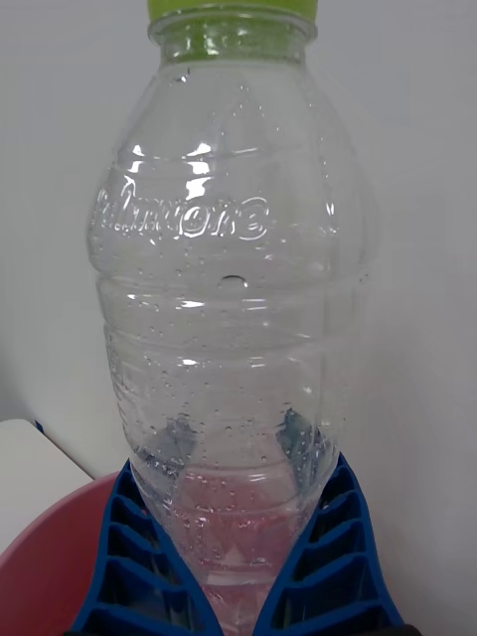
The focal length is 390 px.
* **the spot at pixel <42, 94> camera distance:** 38.4 centimeters
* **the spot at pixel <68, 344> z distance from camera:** 51.0 centimeters
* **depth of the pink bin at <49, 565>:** 22.8 centimeters
